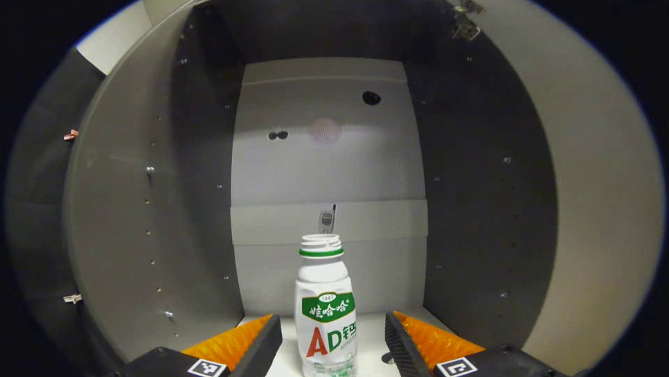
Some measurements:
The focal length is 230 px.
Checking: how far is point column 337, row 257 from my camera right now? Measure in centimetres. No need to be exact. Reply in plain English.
From the lens, point column 337, row 257 is about 18 centimetres away.
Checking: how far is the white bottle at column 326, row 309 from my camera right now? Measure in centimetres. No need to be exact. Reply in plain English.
From the lens, the white bottle at column 326, row 309 is about 16 centimetres away.
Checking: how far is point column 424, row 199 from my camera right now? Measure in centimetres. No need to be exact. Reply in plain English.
From the lens, point column 424, row 199 is about 38 centimetres away.
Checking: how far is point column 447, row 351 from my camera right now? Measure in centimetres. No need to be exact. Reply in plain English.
From the lens, point column 447, row 351 is about 7 centimetres away.
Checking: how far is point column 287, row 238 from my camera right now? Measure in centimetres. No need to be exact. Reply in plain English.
From the lens, point column 287, row 238 is about 35 centimetres away.
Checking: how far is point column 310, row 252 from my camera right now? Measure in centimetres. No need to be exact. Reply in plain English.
From the lens, point column 310, row 252 is about 18 centimetres away.
